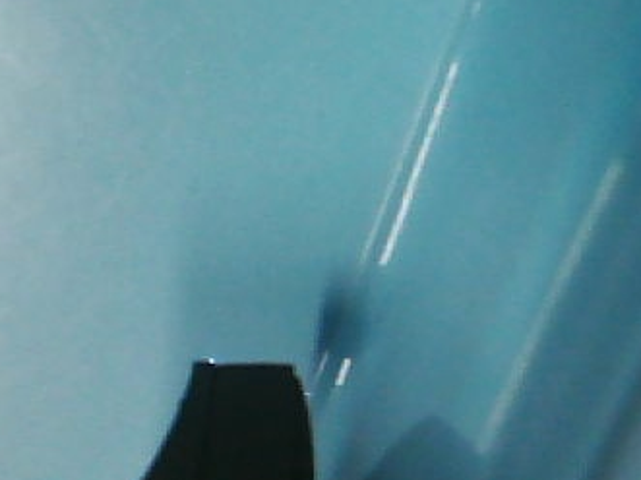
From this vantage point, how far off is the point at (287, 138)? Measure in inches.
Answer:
roughly 5.1 in
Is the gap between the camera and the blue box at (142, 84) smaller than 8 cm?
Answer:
no
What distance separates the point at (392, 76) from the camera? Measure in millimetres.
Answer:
roughly 128 mm
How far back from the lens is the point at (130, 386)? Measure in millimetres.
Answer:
roughly 145 mm
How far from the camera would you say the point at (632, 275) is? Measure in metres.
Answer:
roughly 0.075 m
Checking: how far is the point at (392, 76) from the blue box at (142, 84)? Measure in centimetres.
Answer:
roughly 3.3 cm
